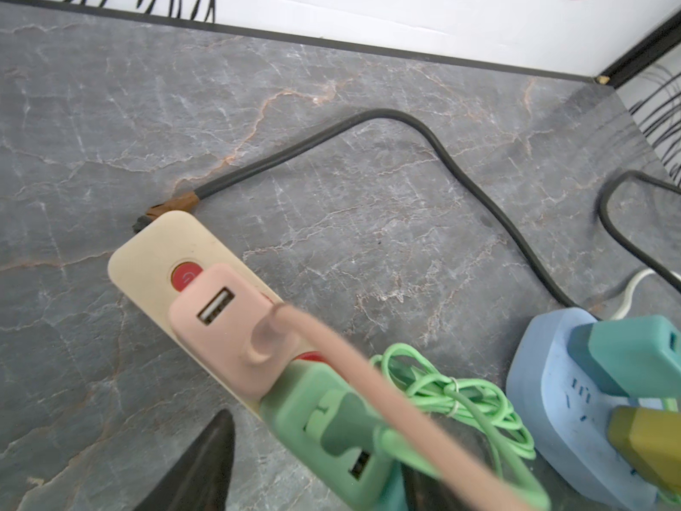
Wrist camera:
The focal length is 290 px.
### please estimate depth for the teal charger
0.163 m

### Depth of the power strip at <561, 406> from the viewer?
0.179 m

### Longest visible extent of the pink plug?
0.040 m

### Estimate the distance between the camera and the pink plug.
0.092 m

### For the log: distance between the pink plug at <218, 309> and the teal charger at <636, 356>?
0.227 m

